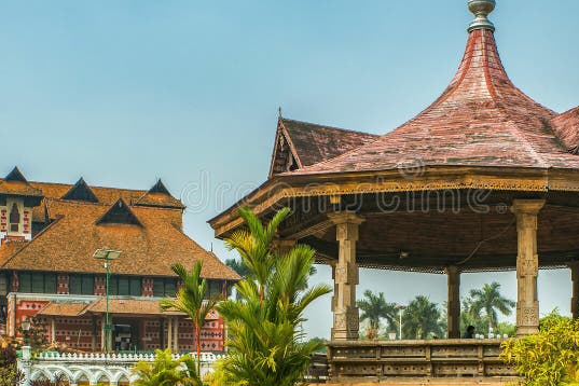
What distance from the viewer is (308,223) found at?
21770mm

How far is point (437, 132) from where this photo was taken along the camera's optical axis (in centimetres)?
2118

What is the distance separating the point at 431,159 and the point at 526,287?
3130 millimetres

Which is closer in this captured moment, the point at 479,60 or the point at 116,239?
the point at 479,60

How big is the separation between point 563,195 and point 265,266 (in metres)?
6.27

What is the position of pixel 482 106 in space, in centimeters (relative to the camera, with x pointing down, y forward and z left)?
(-211, 2245, -468)

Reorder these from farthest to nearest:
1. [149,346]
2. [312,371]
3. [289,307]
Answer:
1. [149,346]
2. [312,371]
3. [289,307]

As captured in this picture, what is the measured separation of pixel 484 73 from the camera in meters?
23.9

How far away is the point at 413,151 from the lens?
19.7 m

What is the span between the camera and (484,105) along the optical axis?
2247 centimetres

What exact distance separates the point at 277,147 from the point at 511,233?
7468 mm

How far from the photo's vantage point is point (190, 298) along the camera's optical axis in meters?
26.1

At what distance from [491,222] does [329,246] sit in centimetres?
447

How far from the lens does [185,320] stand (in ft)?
205

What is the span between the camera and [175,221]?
69384 millimetres

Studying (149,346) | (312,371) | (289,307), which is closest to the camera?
(289,307)

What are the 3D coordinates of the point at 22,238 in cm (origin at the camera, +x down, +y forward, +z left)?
(352, 7324, 2052)

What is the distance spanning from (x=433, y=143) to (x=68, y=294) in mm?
44881

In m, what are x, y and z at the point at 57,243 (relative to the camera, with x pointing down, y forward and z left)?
(3.32, 63.07, 15.35)

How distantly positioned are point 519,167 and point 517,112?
4883 mm

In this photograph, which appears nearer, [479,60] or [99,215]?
[479,60]

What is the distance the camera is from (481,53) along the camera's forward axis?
80.2 ft

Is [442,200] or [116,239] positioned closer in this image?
[442,200]
